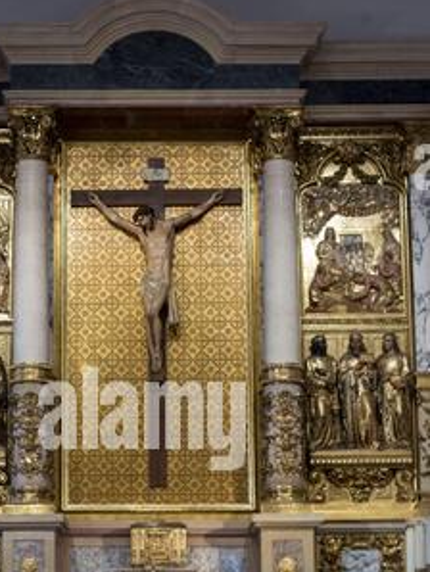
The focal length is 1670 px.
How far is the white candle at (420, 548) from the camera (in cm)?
1227.3
